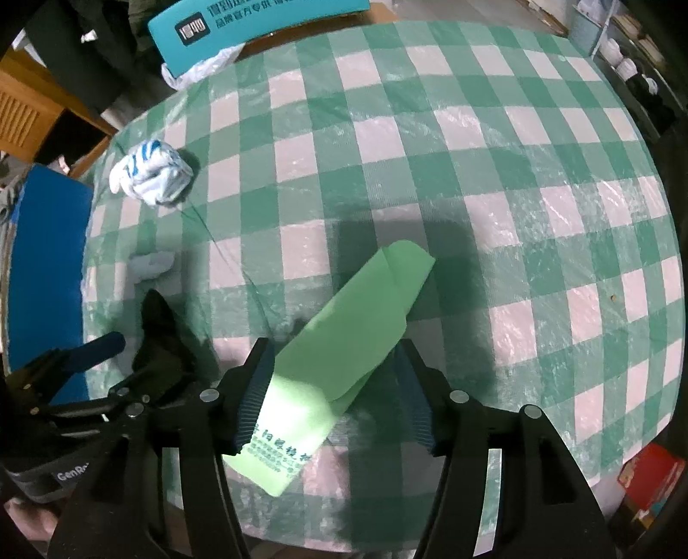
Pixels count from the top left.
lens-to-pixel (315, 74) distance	16.9 centimetres
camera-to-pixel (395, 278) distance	14.9 centimetres
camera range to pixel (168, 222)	19.0 centimetres
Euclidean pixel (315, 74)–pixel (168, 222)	17.3 centimetres
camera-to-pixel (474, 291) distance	13.8 centimetres
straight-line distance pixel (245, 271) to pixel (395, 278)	9.7 centimetres
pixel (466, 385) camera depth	13.0 centimetres
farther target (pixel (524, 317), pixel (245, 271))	pixel (245, 271)
